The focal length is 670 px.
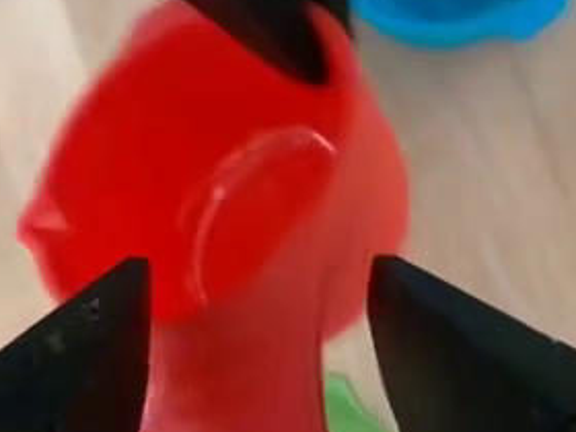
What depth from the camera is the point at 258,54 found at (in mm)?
127

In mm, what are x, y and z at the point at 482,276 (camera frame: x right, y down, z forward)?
(60, 19, 219)

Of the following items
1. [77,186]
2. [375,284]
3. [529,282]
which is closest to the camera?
[375,284]

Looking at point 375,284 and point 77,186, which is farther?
point 77,186

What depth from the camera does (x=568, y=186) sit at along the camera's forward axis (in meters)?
0.215

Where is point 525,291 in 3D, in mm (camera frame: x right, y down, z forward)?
(72, 23, 217)

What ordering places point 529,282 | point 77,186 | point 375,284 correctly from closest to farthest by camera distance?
point 375,284
point 77,186
point 529,282

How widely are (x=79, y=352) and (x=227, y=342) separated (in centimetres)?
4.0

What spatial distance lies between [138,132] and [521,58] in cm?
13.2

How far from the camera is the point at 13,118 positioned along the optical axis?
0.847 ft

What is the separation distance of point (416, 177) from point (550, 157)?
0.131ft

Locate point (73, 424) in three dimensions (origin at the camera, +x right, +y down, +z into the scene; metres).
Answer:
(-0.021, 0.020, 0.063)

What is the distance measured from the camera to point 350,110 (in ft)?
0.403

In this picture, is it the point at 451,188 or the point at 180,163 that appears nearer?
the point at 180,163

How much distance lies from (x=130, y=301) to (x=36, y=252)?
0.188ft

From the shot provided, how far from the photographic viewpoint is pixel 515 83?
8.59 inches

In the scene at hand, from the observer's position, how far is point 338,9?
129mm

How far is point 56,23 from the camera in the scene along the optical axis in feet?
0.836

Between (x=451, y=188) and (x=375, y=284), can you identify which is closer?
(x=375, y=284)

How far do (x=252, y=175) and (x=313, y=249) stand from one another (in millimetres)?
44

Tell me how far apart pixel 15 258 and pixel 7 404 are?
21.3 cm

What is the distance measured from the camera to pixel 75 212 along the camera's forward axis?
14.1 centimetres

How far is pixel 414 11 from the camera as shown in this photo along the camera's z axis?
8.73 inches
